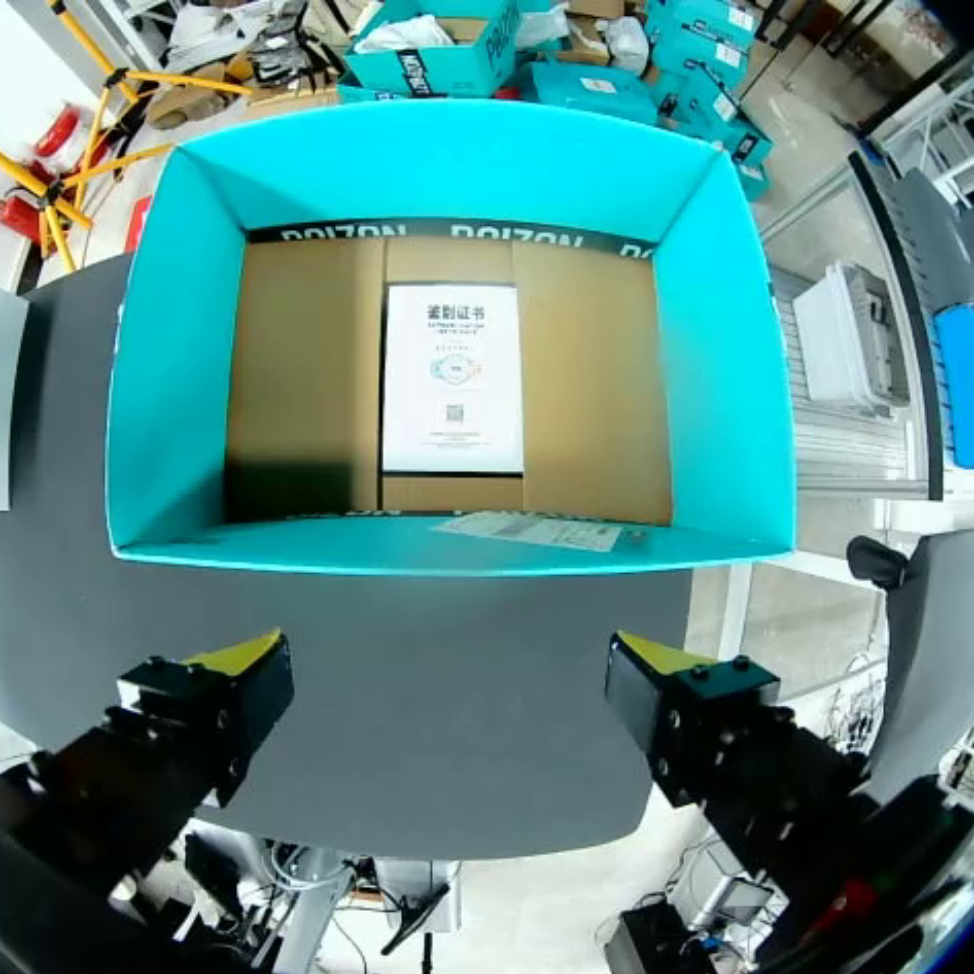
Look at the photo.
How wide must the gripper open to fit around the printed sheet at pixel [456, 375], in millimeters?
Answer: I'd put it at 112 mm.
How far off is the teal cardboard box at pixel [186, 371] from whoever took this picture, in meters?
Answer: Depth: 0.268 m.
